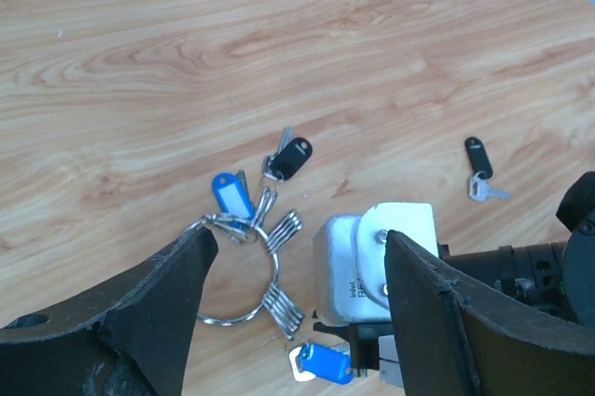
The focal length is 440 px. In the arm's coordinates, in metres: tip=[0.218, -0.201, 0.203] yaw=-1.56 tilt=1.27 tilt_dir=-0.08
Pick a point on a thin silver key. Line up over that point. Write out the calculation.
Thin silver key: at (480, 190)
Going straight down, the gripper lands at: (215, 300)
Gap right in the image ≈ 0.255 m
Gap up in the image ≈ 0.118 m
Image right, in the arm's axes = (cos(yaw), sin(yaw)) = (cos(-1.56), sin(-1.56)) = (0.011, -1.000)
Image up, in the arm's axes = (-sin(yaw), cos(yaw)) = (1.000, 0.011)
Move = gap right × image right + gap up × image up = 0.255 × (0.011, -1.000) + 0.118 × (1.000, 0.011) = (0.121, -0.254) m
Goal = tip + move = (0.218, -0.201) + (0.121, -0.254) = (0.339, -0.455) m
Length of the move = √(0.121² + (-0.254)²) = 0.281 m
Lined up to begin with (within 0.02 m)? 0.281 ≥ 0.02, so no
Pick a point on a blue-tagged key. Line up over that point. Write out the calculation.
Blue-tagged key: at (229, 190)
Going straight down, the gripper lands at: (215, 300)
Gap right in the image ≈ 0.003 m
Gap up in the image ≈ 0.085 m
Image right, in the arm's axes = (cos(yaw), sin(yaw)) = (cos(-1.56), sin(-1.56)) = (0.011, -1.000)
Image up, in the arm's axes = (-sin(yaw), cos(yaw)) = (1.000, 0.011)
Move = gap right × image right + gap up × image up = 0.003 × (0.011, -1.000) + 0.085 × (1.000, 0.011) = (0.085, -0.002) m
Goal = tip + move = (0.218, -0.201) + (0.085, -0.002) = (0.303, -0.203) m
Length of the move = √(0.085² + (-0.002)²) = 0.085 m
Lined up to begin with (within 0.02 m)? 0.085 ≥ 0.02, so no
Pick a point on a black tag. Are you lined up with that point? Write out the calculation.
Black tag: at (297, 152)
Going straight down, the gripper lands at: (215, 300)
Gap right in the image ≈ 0.060 m
Gap up in the image ≈ 0.128 m
Image right, in the arm's axes = (cos(yaw), sin(yaw)) = (cos(-1.56), sin(-1.56)) = (0.011, -1.000)
Image up, in the arm's axes = (-sin(yaw), cos(yaw)) = (1.000, 0.011)
Move = gap right × image right + gap up × image up = 0.060 × (0.011, -1.000) + 0.128 × (1.000, 0.011) = (0.129, -0.059) m
Goal = tip + move = (0.218, -0.201) + (0.129, -0.059) = (0.347, -0.260) m
Length of the move = √(0.129² + (-0.059)²) = 0.142 m
Lined up (within 0.02 m)? 0.142 ≥ 0.02, so no
